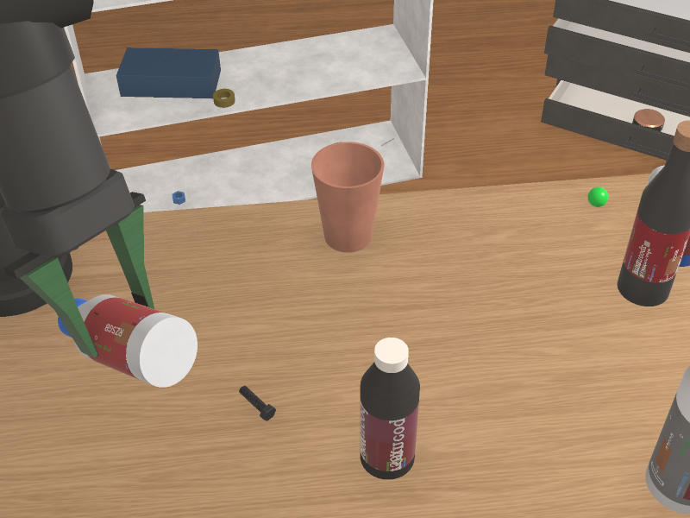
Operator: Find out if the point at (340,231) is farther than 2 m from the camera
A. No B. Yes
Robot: A
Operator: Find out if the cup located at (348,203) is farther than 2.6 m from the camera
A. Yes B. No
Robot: B
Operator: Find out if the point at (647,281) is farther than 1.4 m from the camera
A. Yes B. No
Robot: B
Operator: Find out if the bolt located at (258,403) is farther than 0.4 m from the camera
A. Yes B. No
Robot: A
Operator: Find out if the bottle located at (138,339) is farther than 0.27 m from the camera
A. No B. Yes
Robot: B
